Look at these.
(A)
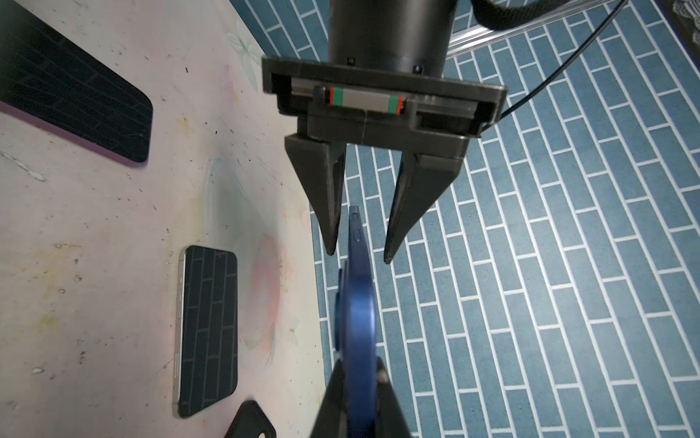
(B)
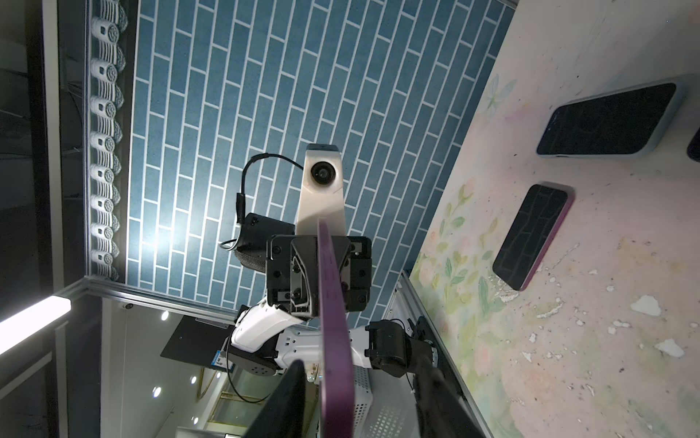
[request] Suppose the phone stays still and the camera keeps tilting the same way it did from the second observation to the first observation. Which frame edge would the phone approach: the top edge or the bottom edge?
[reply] The bottom edge.
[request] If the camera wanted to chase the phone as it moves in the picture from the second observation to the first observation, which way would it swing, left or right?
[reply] Left.
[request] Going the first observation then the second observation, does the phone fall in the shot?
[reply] No.
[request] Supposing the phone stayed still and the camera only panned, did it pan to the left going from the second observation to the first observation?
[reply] No.
